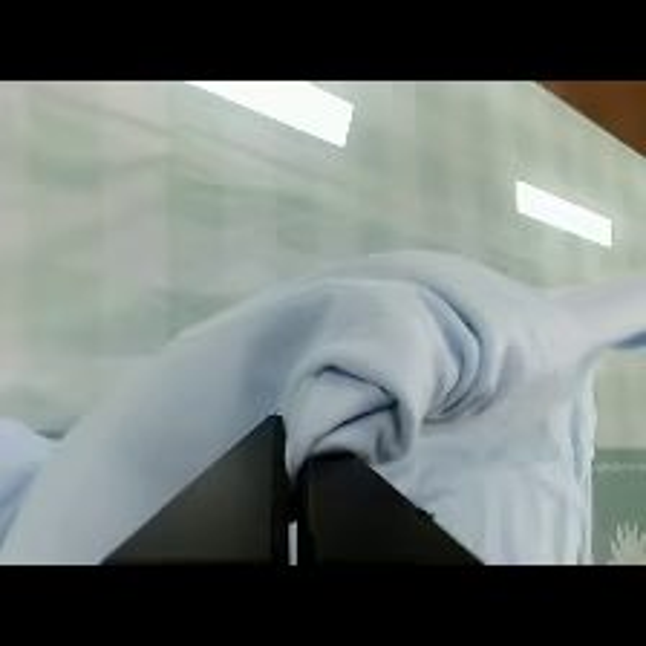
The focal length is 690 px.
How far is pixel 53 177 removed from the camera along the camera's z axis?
349 mm

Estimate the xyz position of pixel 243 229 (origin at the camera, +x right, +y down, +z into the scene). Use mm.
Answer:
(-35, -64, 426)

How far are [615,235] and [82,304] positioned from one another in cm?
66.6

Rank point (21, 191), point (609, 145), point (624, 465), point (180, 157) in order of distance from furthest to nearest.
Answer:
point (609, 145), point (624, 465), point (180, 157), point (21, 191)

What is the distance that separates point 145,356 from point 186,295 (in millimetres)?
44

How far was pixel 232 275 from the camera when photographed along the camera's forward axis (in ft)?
1.357

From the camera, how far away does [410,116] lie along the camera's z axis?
0.565m

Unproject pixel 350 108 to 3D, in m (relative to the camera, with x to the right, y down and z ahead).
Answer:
(0.037, -0.168, 0.514)

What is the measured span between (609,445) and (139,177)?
559mm

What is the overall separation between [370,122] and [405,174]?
5.0 cm

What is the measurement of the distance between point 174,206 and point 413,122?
25.9cm

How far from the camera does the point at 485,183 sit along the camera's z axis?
0.629 m

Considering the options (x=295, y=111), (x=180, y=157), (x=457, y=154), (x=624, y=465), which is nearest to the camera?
(x=180, y=157)

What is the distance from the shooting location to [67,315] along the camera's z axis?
13.40 inches

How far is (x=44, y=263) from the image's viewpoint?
33.7 centimetres

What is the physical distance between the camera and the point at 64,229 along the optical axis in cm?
34.8

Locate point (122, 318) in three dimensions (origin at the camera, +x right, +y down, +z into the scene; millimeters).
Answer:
(-92, -8, 360)

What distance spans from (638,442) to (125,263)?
623 mm

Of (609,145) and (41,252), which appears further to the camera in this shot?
(609,145)

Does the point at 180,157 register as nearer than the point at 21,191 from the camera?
No

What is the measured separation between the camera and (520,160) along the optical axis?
0.680 m

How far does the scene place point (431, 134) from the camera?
58.1cm
